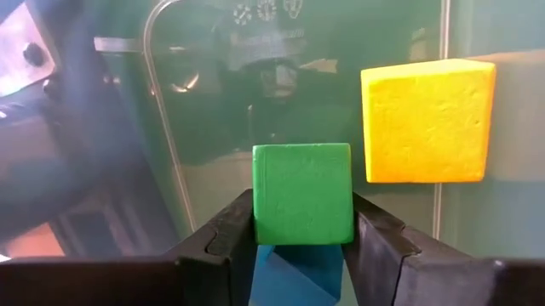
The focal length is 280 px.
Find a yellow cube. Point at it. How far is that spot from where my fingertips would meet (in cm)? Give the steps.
Where the fingertips would meet: at (300, 203), depth ≈ 11.0 cm
Yellow cube: at (426, 119), depth ≈ 7.5 cm
Forward = object depth - fingertip depth = 7.5 - 11.0 = -3.5 cm
Right of the fingertips ≈ 3.2 cm
Down from the fingertips ≈ -2.9 cm
Distance = sqrt(forward^2 + right^2 + down^2) = sqrt((-3.5)^2 + 3.2^2 + (-2.9)^2) = 5.6 cm
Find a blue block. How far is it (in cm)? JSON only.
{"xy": [294, 276], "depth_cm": 9.0}
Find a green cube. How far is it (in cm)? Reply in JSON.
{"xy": [301, 204], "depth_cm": 8.1}
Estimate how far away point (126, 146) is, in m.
0.143
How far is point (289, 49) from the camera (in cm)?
10.5
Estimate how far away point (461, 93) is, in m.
0.072
